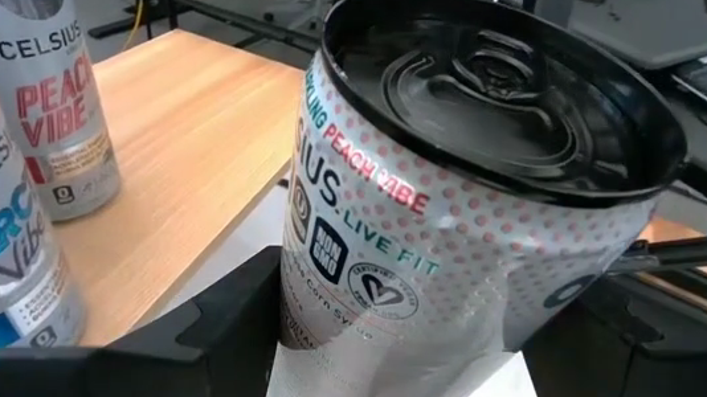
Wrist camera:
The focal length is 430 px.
Operator: I need to know which of point (479, 24) and point (142, 73) is farther from the camera.
Robot: Point (142, 73).
Operator: What's the z-distance of point (389, 298) from the camera? (in inches)
Robot: About 2.5 inches.
Operator: Please report the distance between the lens and point (3, 13). (in inches)
Robot: About 5.9 inches.
Operator: Can you tell how far point (193, 279) is from the camera? (in inches)
Robot: About 15.4 inches.
Operator: what depth is point (224, 388) at
(in inches)
Robot: About 2.6 inches.
Operator: What's the range from the camera to point (612, 315)? (in inches)
Robot: About 2.7 inches.
Operator: Distance of point (612, 315) relative to point (193, 279)? (in inches)
Robot: About 14.8 inches.
Operator: how far apart point (389, 298) and point (479, 24)
(in inches)
Robot: About 2.2 inches.
